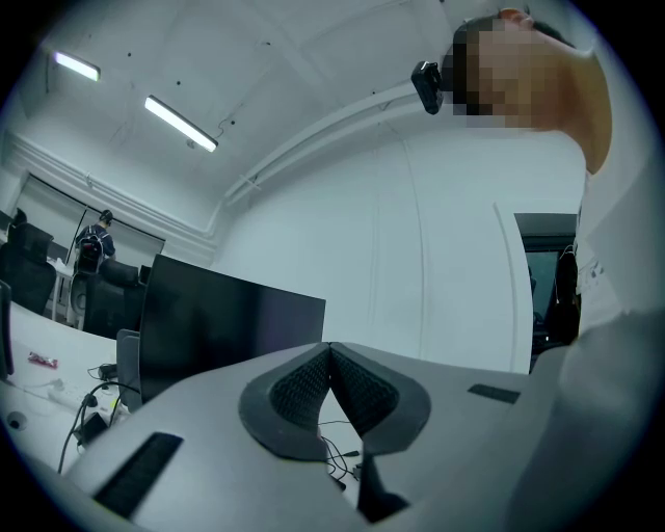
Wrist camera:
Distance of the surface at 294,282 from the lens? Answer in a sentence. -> In camera coordinates, the surface at 294,282 has a depth of 142.2 centimetres.
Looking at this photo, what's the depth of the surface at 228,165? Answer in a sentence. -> Relative to the camera, the surface at 228,165 sits at a depth of 223.9 centimetres.
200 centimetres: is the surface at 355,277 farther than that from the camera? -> no
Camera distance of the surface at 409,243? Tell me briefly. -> The surface at 409,243 sits 94.3 centimetres from the camera.
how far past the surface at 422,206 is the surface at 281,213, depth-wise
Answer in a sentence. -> The depth gap between the surface at 422,206 and the farther surface at 281,213 is 97.1 centimetres.
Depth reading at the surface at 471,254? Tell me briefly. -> The surface at 471,254 is at a depth of 71.4 centimetres.
